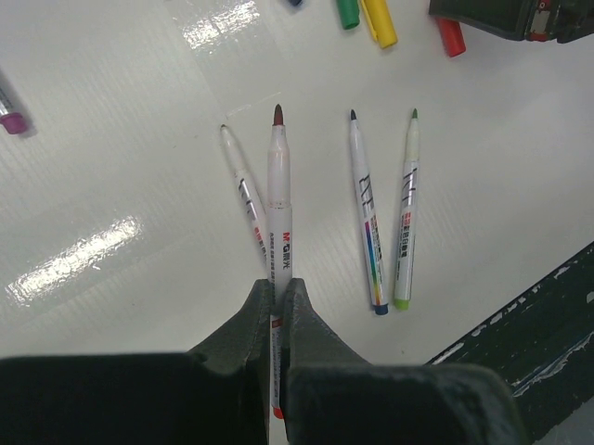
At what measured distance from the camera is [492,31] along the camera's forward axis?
195 mm

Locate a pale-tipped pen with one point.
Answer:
[243, 197]

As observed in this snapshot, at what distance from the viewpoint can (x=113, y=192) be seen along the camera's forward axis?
0.20 meters

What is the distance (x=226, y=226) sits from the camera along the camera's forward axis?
218 millimetres

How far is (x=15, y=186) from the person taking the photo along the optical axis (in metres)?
0.19

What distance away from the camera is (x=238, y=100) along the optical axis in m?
0.21

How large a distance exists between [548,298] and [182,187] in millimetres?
287

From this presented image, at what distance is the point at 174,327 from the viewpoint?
0.21m

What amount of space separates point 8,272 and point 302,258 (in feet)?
0.53

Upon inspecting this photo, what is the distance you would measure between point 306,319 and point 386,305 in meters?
0.15

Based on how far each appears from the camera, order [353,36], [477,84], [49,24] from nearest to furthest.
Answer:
1. [49,24]
2. [353,36]
3. [477,84]

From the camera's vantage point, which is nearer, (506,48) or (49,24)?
(49,24)

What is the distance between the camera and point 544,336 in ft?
0.93

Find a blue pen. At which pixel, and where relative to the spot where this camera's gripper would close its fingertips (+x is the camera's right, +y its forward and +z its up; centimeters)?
[365,215], offset (4.9, 8.4, 3.1)

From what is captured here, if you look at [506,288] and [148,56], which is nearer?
[148,56]

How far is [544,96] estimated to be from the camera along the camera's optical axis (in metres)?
0.27

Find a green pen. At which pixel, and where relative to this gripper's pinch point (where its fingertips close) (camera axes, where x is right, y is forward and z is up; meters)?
(406,213), offset (0.078, 0.092, 0.033)

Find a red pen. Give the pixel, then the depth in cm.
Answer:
(279, 185), 13.1 cm

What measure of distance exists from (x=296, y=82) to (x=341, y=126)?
0.04 meters

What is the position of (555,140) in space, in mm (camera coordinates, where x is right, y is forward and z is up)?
(195, 274, 66)

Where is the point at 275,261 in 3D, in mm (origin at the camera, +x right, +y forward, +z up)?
(-10, 136, -14)
